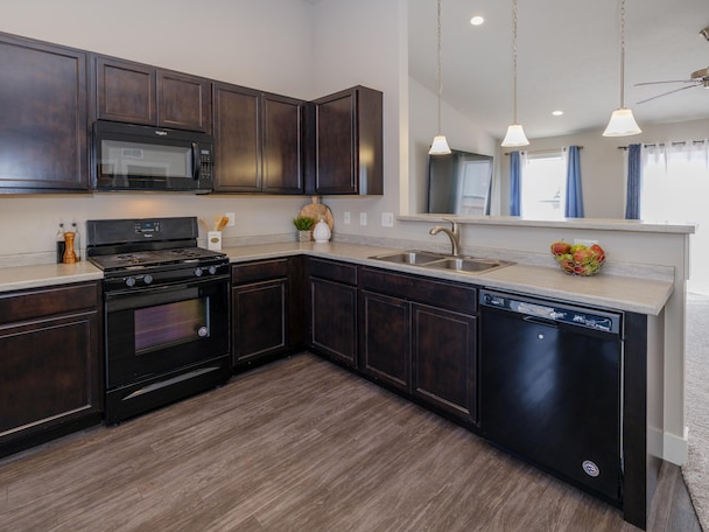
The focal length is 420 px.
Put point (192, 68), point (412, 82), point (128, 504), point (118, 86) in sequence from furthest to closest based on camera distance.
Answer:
1. point (412, 82)
2. point (192, 68)
3. point (118, 86)
4. point (128, 504)

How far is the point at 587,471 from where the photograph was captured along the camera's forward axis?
71.7 inches

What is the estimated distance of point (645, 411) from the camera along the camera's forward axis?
1653 millimetres

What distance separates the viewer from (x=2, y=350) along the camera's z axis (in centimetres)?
206

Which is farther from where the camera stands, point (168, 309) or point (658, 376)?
point (168, 309)

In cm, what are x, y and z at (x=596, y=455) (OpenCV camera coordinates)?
(103, 81, 179)

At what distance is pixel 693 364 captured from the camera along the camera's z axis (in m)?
3.35

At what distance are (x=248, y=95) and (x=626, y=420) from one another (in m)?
3.15

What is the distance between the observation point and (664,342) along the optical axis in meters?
2.06

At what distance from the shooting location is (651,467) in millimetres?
1793

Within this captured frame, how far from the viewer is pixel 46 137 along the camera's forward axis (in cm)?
235

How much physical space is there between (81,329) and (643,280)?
2.97m

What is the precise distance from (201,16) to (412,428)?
11.4 ft

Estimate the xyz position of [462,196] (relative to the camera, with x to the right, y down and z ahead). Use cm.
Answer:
(163, -105, 634)

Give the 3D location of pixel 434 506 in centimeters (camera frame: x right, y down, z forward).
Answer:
(35, 105, 182)

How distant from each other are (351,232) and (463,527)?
8.64 feet

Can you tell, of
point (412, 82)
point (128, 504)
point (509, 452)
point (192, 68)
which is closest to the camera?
point (128, 504)

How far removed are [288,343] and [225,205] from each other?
129 cm

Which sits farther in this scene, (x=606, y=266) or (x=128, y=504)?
(x=606, y=266)

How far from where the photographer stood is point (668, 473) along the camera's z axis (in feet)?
6.64

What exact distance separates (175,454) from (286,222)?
2.32 m

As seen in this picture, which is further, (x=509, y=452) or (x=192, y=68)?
(x=192, y=68)

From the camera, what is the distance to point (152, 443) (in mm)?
2284
